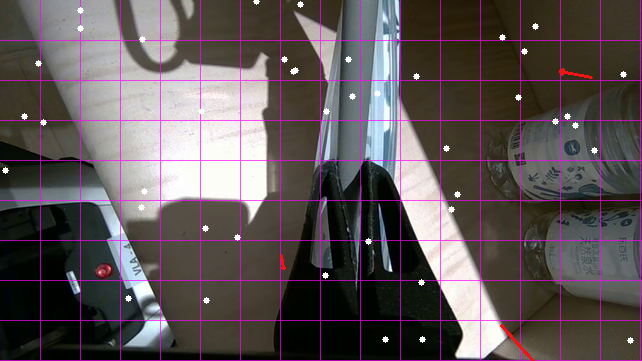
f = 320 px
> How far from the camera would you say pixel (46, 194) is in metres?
0.604
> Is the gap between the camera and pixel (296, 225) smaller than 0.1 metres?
no
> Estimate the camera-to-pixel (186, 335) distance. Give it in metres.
0.188
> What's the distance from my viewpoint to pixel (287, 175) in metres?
0.216
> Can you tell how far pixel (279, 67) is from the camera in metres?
0.225
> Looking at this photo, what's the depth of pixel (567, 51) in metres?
0.270
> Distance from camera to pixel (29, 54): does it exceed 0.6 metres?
yes
